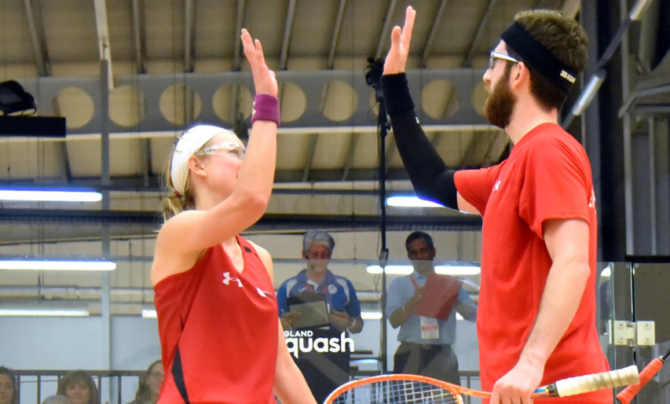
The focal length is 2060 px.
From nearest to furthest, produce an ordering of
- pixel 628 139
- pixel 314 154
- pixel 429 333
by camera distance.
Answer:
pixel 429 333 → pixel 628 139 → pixel 314 154

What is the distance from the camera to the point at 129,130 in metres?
29.0

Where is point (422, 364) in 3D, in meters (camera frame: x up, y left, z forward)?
(-0.82, -0.44, 10.48)

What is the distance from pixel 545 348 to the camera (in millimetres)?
4215

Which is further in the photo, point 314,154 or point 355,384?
point 314,154

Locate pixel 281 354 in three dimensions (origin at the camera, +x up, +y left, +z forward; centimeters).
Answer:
(-38, 13, 521)

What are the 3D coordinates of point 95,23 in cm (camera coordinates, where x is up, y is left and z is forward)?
(219, 294, 2534)

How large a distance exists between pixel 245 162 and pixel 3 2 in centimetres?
2033

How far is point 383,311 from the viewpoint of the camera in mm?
10594

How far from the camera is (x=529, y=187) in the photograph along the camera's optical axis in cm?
456

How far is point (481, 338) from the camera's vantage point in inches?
186

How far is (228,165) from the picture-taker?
511cm

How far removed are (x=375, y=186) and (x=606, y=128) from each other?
1058cm

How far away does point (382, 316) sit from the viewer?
10.6 meters

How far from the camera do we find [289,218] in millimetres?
29297

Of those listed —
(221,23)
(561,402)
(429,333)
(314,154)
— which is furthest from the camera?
(314,154)

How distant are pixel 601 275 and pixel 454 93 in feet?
61.2

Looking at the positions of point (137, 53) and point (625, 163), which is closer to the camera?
point (625, 163)

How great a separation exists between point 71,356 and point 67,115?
1899cm

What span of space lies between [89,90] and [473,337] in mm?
17586

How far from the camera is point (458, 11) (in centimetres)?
2602

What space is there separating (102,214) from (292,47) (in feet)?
11.9
